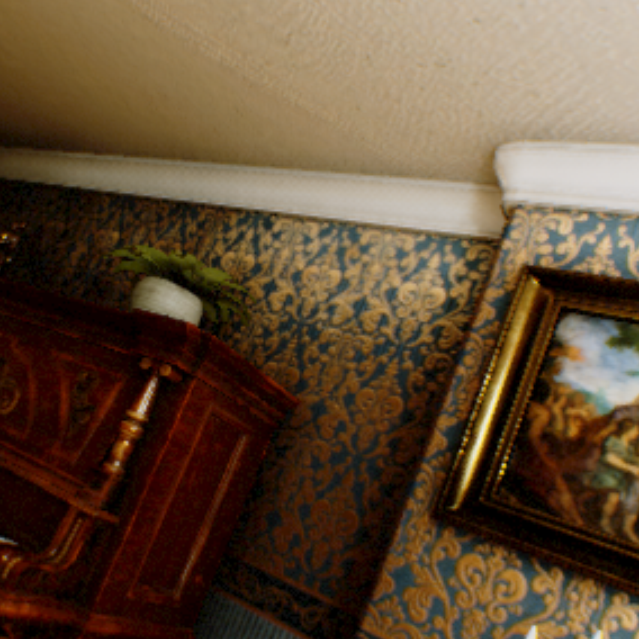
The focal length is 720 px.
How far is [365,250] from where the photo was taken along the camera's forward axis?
3624 millimetres

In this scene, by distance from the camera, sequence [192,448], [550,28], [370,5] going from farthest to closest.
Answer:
1. [192,448]
2. [370,5]
3. [550,28]

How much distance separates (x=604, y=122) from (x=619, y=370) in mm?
872

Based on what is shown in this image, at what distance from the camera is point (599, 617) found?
2.29 metres

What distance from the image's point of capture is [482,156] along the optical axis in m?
3.17

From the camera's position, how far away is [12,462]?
2.76 metres

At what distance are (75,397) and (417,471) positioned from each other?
1397mm

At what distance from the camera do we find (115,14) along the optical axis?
3110 mm

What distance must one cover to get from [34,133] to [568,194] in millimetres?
3501

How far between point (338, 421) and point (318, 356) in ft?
1.16

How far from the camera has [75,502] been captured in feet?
8.27

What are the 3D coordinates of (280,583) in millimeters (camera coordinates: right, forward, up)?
(-185, 3067, -1145)

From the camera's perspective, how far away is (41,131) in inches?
183

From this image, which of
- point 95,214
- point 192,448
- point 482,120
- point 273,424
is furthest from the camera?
point 95,214

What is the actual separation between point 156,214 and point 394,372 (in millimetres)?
1938

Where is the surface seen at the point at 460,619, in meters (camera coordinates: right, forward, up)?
(0.45, 2.43, -1.00)

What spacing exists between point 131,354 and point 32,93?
7.15ft

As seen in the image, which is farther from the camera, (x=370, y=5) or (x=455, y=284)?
(x=455, y=284)

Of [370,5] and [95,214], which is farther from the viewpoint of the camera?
[95,214]

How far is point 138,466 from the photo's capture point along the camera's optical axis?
2645 mm

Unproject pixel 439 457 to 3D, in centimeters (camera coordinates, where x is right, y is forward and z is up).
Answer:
(42, 269, -51)

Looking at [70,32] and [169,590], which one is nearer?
[169,590]

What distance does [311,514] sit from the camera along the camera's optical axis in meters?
3.15
